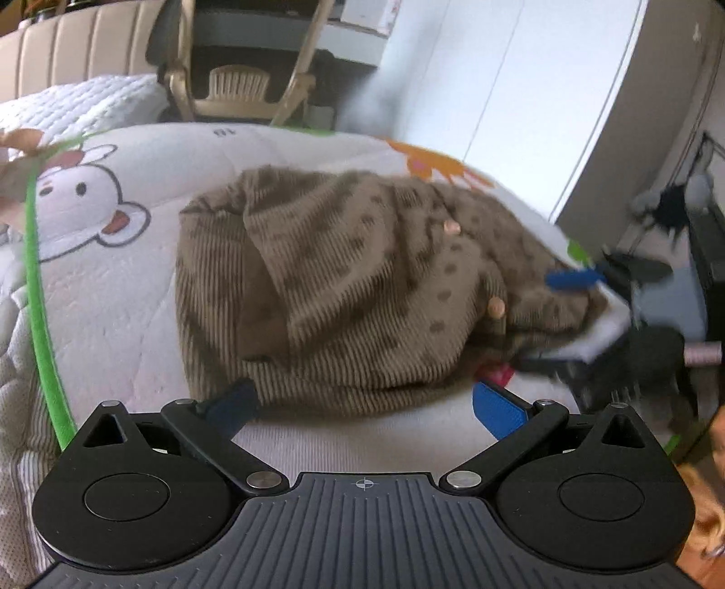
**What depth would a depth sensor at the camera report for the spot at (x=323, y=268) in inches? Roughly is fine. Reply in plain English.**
Depth: 8 inches.

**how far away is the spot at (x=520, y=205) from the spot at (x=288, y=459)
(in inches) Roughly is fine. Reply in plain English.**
They're about 21 inches apart.

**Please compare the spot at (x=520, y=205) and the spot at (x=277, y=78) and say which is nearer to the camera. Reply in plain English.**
Pretty sure it's the spot at (x=520, y=205).

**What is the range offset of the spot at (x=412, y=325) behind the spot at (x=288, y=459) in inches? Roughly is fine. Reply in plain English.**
2 inches, approximately.

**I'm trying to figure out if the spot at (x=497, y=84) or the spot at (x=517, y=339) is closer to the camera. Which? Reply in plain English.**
Going with the spot at (x=517, y=339).

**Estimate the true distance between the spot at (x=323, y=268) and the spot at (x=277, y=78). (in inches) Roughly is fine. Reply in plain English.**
Looks like 40 inches.

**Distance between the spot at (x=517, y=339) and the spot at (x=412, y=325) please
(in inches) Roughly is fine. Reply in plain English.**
They're about 4 inches apart.

